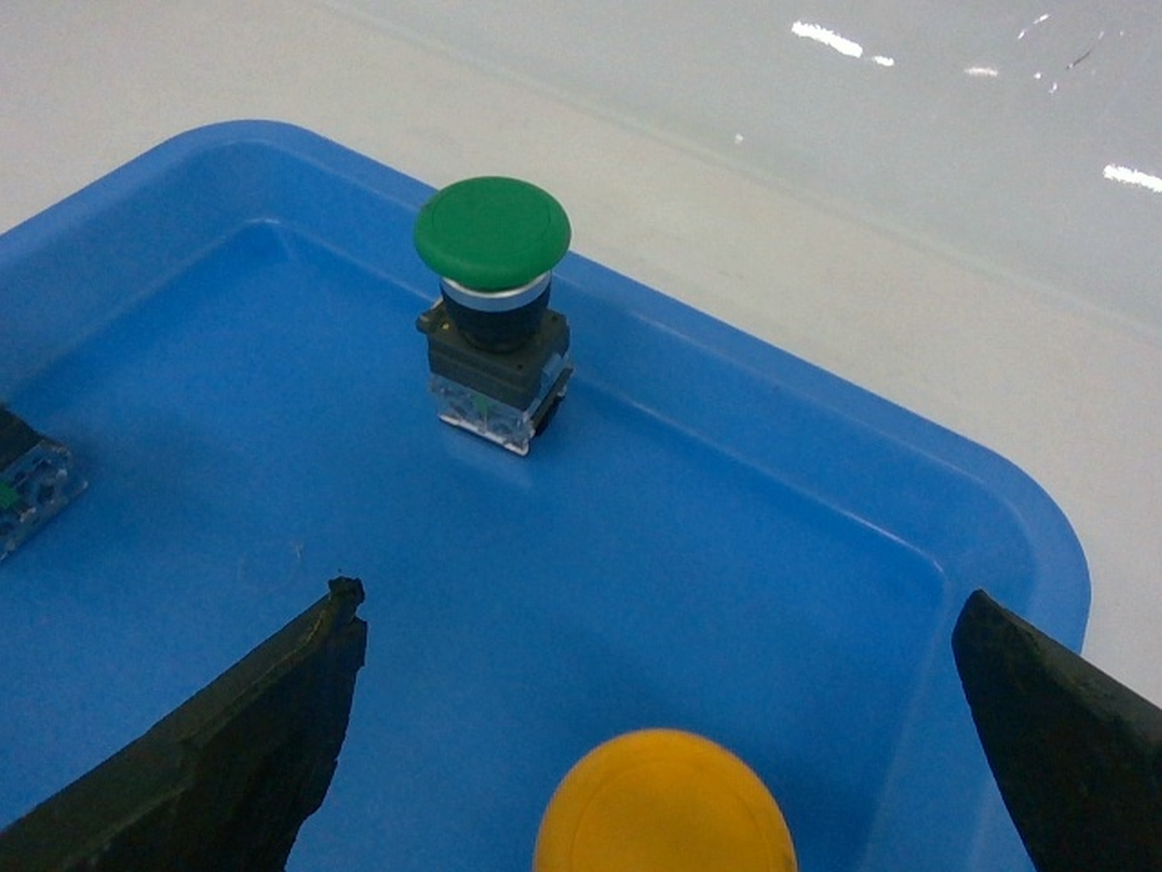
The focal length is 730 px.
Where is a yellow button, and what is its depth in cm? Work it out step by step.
Position in the image: (663, 802)
Edges: (551, 800), (774, 800)
Span in the image = 774 − 551 = 223 px
Real span ≈ 3.3 cm
Distance = focal length × real span / span in the image = 730 × 3.3 / 223 = 10.8 cm
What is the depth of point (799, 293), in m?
0.28
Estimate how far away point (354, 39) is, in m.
0.37
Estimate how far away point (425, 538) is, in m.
0.21
